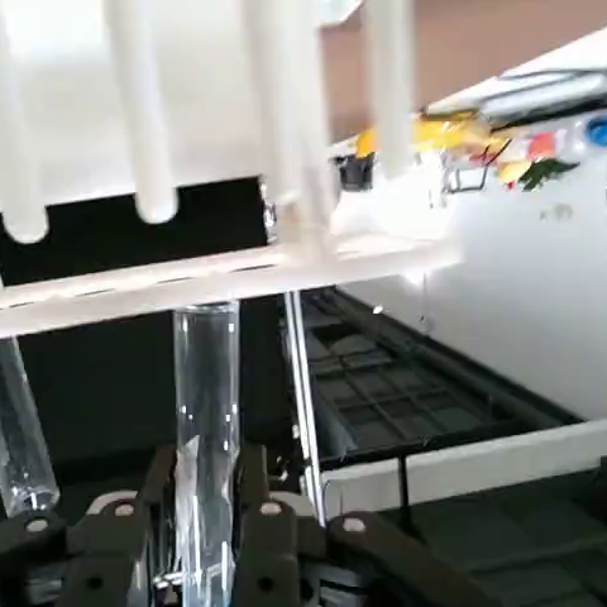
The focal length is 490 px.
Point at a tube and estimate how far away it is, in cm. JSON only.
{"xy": [206, 329], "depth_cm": 13.6}
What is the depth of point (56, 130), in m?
0.137
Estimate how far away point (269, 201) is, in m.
0.129
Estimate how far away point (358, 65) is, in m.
0.306
